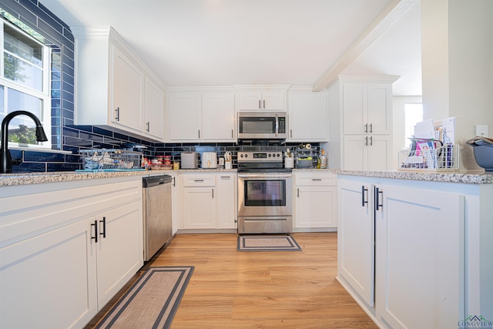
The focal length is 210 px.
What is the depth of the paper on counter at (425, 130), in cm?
124.3
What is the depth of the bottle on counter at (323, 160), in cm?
344.9
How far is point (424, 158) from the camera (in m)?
1.127
